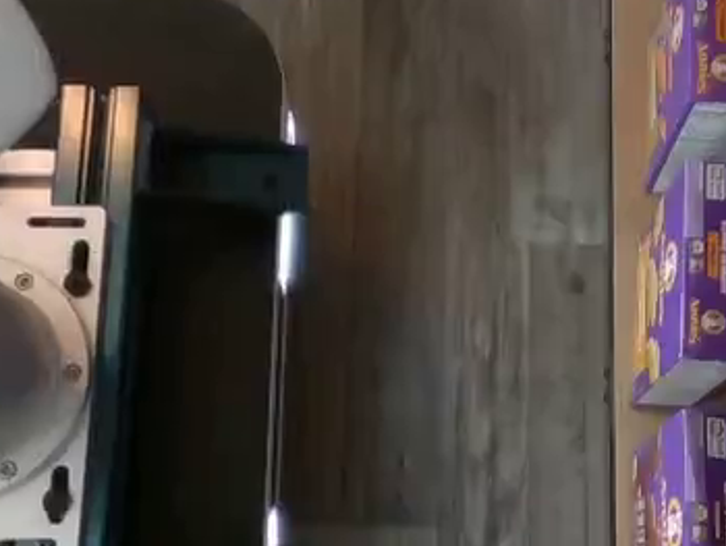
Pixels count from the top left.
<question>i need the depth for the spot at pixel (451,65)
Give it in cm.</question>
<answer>115.2 cm</answer>
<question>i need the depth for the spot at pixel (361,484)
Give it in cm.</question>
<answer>105.3 cm</answer>
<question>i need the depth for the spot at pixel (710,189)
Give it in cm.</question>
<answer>82.0 cm</answer>
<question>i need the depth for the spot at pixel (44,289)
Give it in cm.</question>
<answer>67.9 cm</answer>
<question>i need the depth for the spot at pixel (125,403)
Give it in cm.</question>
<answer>70.0 cm</answer>
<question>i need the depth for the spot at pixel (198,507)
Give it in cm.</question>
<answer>73.0 cm</answer>
